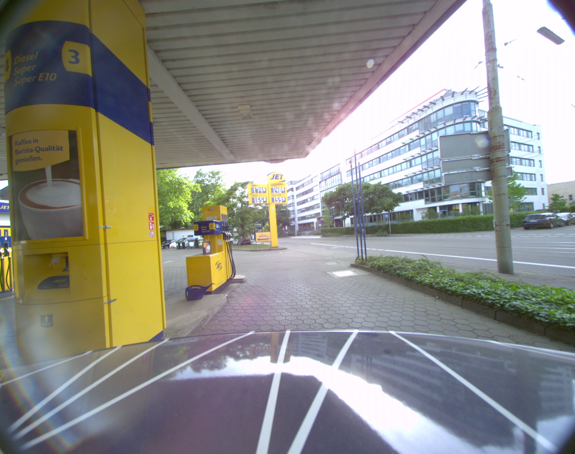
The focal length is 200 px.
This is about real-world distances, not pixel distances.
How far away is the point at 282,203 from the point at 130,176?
744 inches

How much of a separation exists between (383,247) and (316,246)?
7532 mm

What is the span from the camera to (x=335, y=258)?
485 inches

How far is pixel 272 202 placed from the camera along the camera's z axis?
20916 millimetres

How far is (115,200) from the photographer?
2.18m

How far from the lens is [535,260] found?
815cm

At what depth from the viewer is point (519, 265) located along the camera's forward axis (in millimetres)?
7758

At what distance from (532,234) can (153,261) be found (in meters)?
27.8

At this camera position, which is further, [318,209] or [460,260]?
[318,209]

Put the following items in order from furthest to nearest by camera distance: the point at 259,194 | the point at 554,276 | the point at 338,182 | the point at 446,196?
the point at 338,182 > the point at 446,196 > the point at 259,194 > the point at 554,276

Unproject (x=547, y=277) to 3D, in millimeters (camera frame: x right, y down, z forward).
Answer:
(8030, 1485, 6259)

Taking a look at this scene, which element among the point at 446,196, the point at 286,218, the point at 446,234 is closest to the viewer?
the point at 446,234

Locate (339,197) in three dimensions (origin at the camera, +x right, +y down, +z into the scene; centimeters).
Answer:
(839, -523, 3348)

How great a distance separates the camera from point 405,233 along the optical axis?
3060 centimetres

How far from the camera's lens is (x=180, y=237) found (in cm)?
3618

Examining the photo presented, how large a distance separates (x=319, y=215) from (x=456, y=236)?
51.0m

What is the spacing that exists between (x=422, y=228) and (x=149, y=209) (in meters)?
32.4

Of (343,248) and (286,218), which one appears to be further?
(286,218)

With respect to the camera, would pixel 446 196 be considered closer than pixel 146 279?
No

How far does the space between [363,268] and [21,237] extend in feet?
26.2

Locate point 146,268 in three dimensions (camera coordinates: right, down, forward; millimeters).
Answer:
(-1790, 496, 2550)

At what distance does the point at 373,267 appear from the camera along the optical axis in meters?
7.08

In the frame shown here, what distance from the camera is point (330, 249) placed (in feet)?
60.9
